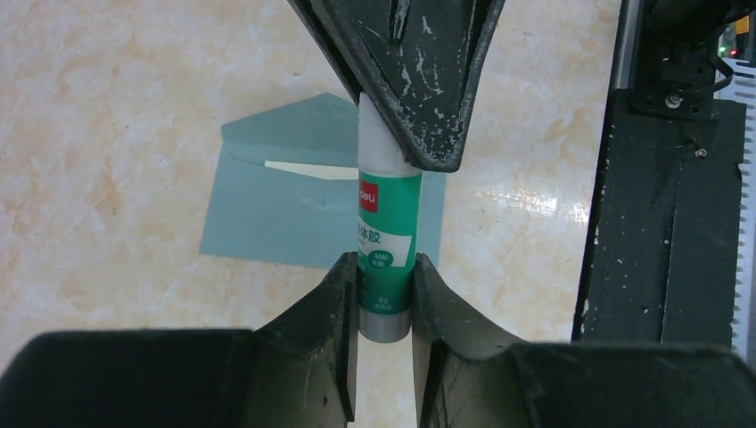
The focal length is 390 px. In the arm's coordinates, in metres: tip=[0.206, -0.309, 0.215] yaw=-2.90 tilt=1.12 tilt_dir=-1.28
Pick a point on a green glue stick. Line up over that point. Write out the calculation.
Green glue stick: at (390, 177)
Going straight down, the gripper lands at: (384, 264)
Gap right in the picture ~ 0.006 m
Gap up in the picture ~ 0.018 m
Picture right, in the arm's axes = (cos(yaw), sin(yaw)) = (cos(-2.90), sin(-2.90)) = (-0.971, -0.239)
Picture up, in the arm's axes = (-sin(yaw), cos(yaw)) = (0.239, -0.971)
Move = gap right * picture right + gap up * picture up = 0.006 * (-0.971, -0.239) + 0.018 * (0.239, -0.971) = (-0.002, -0.019) m
New position = tip + move = (0.206, -0.309) + (-0.002, -0.019) = (0.204, -0.328) m
Length of the move = sqrt((-0.002)**2 + (-0.019)**2) = 0.019 m
Already lined up (within 0.02 m)? 0.019 < 0.02, so yes
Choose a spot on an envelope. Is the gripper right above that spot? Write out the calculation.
Envelope: at (282, 213)
Going straight down, the gripper lands at: (384, 264)
Gap right in the picture ~ -0.114 m
Gap up in the picture ~ 0.071 m
Picture right, in the arm's axes = (cos(yaw), sin(yaw)) = (cos(-2.90), sin(-2.90)) = (-0.971, -0.239)
Picture up, in the arm's axes = (-sin(yaw), cos(yaw)) = (0.239, -0.971)
Move = gap right * picture right + gap up * picture up = -0.114 * (-0.971, -0.239) + 0.071 * (0.239, -0.971) = (0.128, -0.042) m
New position = tip + move = (0.206, -0.309) + (0.128, -0.042) = (0.334, -0.351) m
Length of the move = sqrt(0.128**2 + (-0.042)**2) = 0.135 m
Lined up (within 0.02 m)? 0.135 >= 0.02, so no
